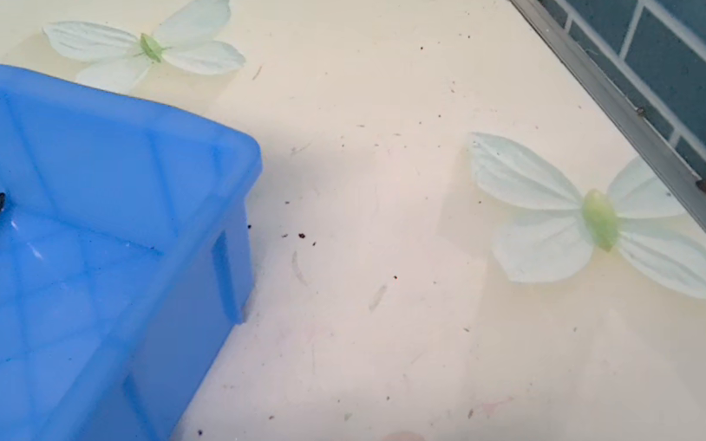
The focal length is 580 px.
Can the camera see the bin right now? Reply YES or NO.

YES.

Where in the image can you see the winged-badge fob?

No winged-badge fob in this image.

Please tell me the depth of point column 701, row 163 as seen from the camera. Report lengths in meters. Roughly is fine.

0.35

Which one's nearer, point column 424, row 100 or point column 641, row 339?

point column 641, row 339

